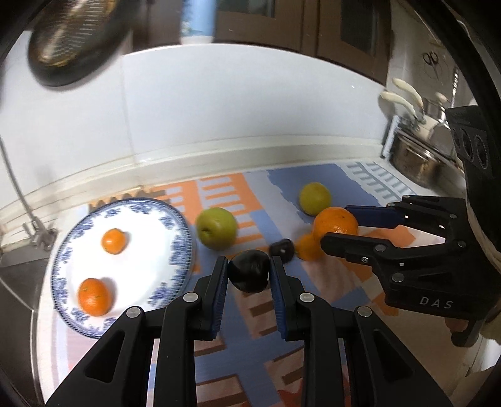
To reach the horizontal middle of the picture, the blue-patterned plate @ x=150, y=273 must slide right.
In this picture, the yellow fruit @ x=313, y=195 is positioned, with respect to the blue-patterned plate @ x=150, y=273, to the right.
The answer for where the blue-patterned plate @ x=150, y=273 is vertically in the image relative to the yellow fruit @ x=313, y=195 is down.
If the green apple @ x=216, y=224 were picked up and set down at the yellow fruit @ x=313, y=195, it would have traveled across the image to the right.
